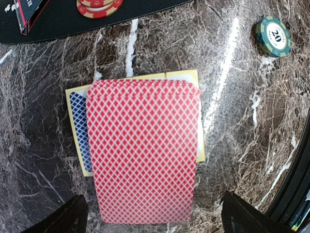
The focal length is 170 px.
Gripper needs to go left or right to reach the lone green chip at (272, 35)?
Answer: right
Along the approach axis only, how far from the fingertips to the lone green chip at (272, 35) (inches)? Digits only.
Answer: 2.6
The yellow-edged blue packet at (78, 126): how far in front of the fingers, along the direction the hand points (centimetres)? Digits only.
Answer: 3.2
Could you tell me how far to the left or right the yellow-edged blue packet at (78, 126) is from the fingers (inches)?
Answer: 2.1 left
